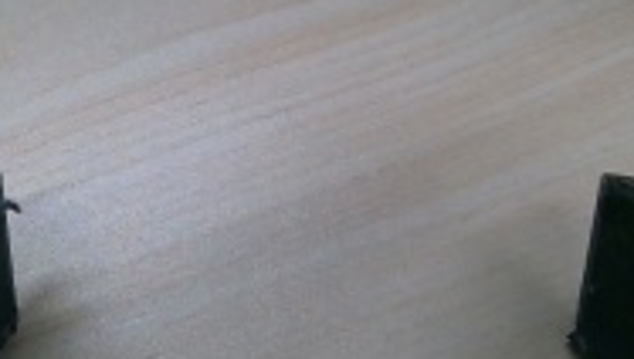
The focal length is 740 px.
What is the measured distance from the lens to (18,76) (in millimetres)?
118

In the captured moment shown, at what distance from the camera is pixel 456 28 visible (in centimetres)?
13.2

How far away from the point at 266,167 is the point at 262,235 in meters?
0.01

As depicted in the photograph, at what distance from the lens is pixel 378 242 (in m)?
0.11

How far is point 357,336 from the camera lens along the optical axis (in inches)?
4.06

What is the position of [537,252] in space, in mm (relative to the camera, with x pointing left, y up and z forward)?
(-32, -11, 112)

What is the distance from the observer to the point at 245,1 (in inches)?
5.13

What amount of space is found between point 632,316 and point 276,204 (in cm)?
5.0

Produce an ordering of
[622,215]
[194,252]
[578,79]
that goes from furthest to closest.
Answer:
[578,79], [194,252], [622,215]

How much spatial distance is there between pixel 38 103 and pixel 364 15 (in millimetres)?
58

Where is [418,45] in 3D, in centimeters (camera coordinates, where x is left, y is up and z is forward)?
(-1.7, 2.3, 12.9)

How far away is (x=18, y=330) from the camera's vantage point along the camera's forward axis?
9.7cm

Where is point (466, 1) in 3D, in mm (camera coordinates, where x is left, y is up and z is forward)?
(-26, 32, 135)

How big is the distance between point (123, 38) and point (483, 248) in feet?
0.22

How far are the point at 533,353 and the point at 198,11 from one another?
77 mm

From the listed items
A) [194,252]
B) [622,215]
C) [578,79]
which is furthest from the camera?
[578,79]

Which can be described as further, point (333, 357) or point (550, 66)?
point (550, 66)

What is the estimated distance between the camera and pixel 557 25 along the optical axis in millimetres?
134

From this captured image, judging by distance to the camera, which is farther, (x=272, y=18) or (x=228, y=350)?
(x=272, y=18)

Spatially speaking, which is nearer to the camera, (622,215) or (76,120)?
(622,215)

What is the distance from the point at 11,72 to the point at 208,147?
0.119 feet

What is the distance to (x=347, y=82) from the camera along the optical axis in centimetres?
12.4

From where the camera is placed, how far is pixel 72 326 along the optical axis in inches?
3.91
